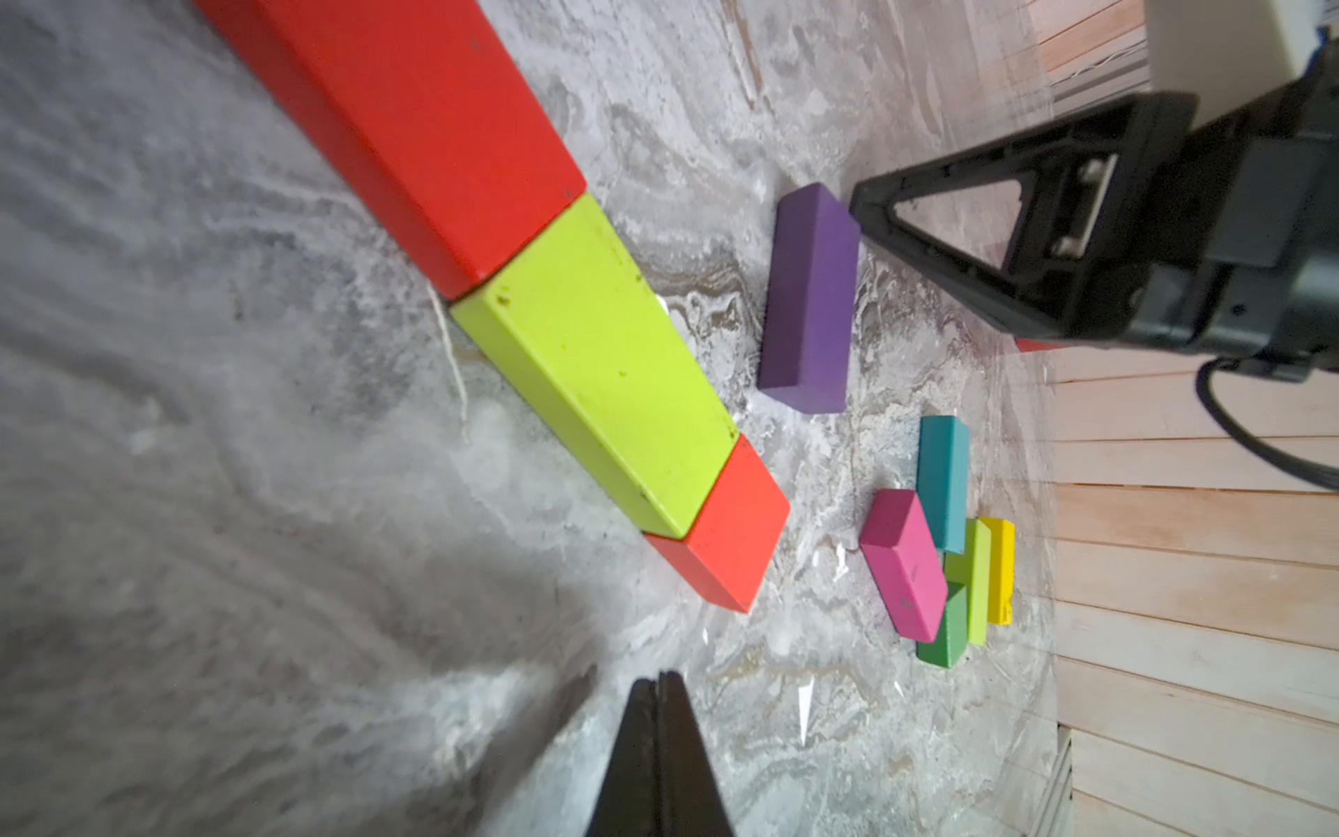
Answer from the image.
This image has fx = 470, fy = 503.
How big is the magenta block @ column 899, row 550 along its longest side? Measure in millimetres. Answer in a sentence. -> Lengthwise, the magenta block @ column 899, row 550 comes in at around 64 millimeters.
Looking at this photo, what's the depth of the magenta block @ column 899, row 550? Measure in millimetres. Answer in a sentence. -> Measured from the camera, the magenta block @ column 899, row 550 is 175 millimeters away.
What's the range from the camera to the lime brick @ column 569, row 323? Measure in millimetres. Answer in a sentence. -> The distance between the lens and the lime brick @ column 569, row 323 is 80 millimeters.
